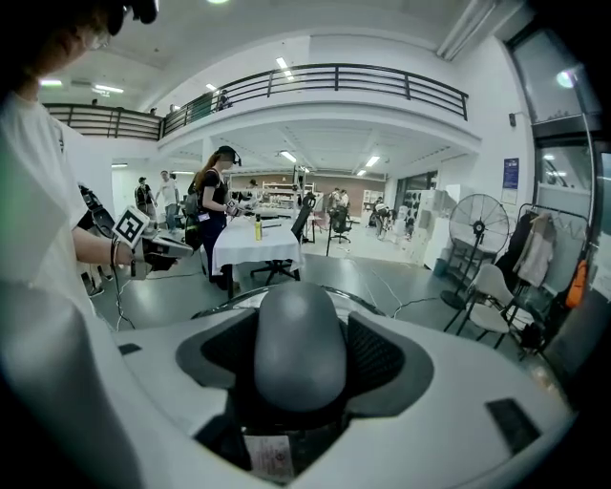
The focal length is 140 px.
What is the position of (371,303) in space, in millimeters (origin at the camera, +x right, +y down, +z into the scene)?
(782, 694, 1486)

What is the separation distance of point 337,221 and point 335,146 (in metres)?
2.16

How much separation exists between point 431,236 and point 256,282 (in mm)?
3401

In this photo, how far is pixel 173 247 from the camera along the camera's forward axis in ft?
0.89

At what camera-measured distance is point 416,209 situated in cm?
415.9

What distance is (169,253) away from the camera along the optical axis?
0.27 metres

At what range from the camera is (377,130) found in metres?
2.12

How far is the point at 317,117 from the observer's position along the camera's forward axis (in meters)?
1.86

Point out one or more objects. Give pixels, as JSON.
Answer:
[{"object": "lid handle", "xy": [298, 345]}]

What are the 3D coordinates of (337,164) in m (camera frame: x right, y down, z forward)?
(1.293, -2.943, 5.006)

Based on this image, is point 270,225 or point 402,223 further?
point 402,223

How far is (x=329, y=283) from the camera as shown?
6.177 ft

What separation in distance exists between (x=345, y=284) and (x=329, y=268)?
0.46 m

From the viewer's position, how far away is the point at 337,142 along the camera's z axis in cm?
333.8

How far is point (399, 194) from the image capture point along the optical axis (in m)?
4.95

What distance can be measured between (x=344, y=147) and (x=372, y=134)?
1.35 metres

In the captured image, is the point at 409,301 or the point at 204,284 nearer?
the point at 409,301

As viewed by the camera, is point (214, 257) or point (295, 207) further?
point (295, 207)
